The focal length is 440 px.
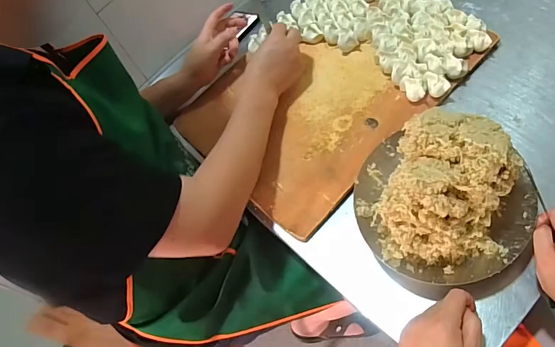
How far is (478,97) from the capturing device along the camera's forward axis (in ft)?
2.004

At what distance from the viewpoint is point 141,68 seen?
0.846m

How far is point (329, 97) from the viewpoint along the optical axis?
0.675 metres

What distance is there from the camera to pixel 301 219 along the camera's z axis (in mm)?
581

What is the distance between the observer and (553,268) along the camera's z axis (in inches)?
15.63

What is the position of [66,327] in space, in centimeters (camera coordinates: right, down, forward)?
(-54.2, 34.4, 94.0)

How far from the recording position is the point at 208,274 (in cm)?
60.8

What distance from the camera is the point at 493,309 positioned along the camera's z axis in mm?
450

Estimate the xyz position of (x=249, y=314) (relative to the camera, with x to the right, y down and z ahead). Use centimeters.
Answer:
(-4.6, 20.4, 61.7)

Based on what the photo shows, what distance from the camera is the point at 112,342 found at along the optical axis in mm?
1181

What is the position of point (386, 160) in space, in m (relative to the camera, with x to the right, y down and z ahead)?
(0.140, -0.018, 0.550)

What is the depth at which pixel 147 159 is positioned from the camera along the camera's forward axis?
50.0 cm

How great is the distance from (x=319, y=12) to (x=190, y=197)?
1.491ft
